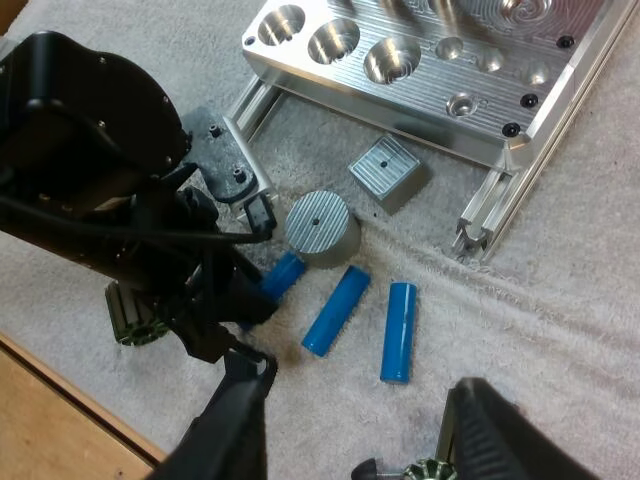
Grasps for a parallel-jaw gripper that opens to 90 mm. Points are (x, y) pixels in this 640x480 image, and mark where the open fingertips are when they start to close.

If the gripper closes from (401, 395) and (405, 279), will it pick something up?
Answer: Yes

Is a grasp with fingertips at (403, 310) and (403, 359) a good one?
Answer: No

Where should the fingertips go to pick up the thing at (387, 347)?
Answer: [[371, 333], [431, 336]]

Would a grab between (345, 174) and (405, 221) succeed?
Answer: Yes

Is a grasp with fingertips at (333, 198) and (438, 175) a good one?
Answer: No

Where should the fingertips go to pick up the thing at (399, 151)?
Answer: [[356, 153], [414, 224]]

